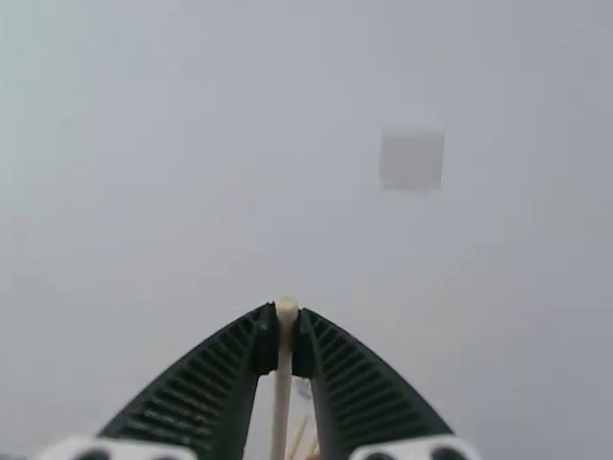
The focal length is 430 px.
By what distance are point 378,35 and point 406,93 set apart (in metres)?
0.061

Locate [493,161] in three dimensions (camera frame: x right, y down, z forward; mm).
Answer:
(170, -62, 393)

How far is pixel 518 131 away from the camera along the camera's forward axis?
0.386 meters

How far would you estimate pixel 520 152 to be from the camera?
1.267ft

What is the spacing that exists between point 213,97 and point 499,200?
0.953 feet

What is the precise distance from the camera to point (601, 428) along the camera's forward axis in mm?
385

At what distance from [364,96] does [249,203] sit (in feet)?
0.500

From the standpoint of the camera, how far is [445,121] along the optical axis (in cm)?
40.3

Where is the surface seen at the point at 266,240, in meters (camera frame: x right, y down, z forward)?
(-0.040, 0.010, 0.430)

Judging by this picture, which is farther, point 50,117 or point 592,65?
point 50,117

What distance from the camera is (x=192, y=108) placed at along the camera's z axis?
43.8 cm

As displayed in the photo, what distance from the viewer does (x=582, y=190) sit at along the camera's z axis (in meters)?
0.373

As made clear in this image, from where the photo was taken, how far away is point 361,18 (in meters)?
0.413

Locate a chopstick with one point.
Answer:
[281, 404]

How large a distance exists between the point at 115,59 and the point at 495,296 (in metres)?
0.440

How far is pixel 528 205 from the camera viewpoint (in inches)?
15.25

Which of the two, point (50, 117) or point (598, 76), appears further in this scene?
point (50, 117)
